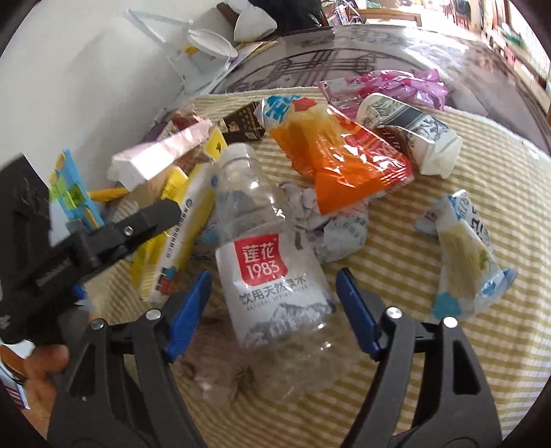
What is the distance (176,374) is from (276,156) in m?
0.26

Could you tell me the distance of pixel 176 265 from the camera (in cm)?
14.9

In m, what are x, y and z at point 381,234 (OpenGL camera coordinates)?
(0.081, -0.014, -0.146)

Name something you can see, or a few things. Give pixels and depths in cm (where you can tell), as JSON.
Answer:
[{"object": "yellow box", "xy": [179, 224]}, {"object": "tipped paper cup", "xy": [413, 137], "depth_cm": 11.6}, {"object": "clear water bottle", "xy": [271, 275]}, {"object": "blue-white wrapper", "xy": [464, 248]}, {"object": "orange wrapper", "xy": [344, 159], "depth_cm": 11.4}]

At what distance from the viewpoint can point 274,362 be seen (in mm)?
131

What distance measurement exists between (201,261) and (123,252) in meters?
0.11

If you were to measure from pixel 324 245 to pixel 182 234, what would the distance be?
0.336ft

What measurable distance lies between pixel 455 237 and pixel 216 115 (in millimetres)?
372

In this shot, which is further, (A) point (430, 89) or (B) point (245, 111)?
(B) point (245, 111)

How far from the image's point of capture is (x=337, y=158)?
114 millimetres

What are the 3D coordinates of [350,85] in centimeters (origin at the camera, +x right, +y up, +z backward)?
(8.2, 14.0, -18.7)

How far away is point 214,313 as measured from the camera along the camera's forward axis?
0.541ft

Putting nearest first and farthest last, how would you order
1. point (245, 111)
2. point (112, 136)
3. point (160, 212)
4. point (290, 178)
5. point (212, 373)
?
point (160, 212) < point (212, 373) < point (290, 178) < point (245, 111) < point (112, 136)

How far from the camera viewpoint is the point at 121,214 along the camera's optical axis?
323 mm

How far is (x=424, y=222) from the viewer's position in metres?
0.13

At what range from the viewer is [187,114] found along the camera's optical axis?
28.6 cm

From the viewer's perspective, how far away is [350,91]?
188 millimetres

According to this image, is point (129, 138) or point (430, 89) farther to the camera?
point (129, 138)
